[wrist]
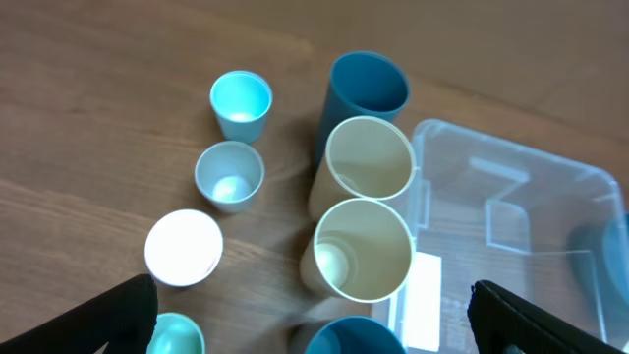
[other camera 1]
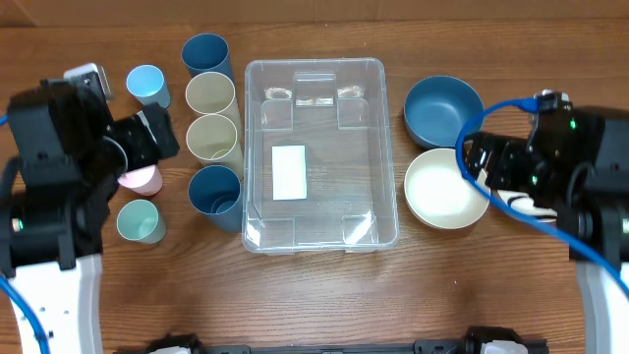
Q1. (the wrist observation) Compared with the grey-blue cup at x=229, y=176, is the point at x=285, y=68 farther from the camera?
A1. Yes.

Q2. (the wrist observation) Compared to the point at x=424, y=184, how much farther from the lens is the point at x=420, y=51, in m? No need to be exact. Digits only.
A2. 0.10

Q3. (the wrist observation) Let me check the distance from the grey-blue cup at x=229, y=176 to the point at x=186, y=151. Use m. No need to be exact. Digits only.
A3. 0.08

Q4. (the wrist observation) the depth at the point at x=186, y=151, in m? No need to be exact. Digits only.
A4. 0.45

